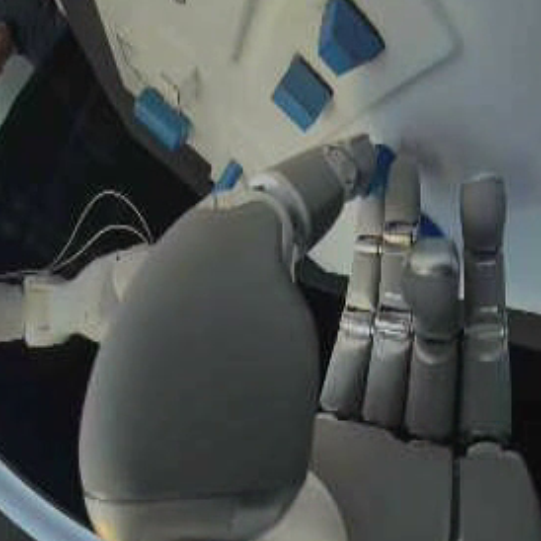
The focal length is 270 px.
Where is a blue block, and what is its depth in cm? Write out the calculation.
Pixel: (346, 40)
Edges: (324, 14), (364, 62)
Size in the image = √((364 - 324)² + (62 - 14)²) = 62 px
Real size ≈ 1.8 cm
Distance from the camera = focal length · real size / size in the image = 270 · 1.8 / 62 = 7.8 cm
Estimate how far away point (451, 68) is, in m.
0.08
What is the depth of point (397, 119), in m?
0.11
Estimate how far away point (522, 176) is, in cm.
8.9
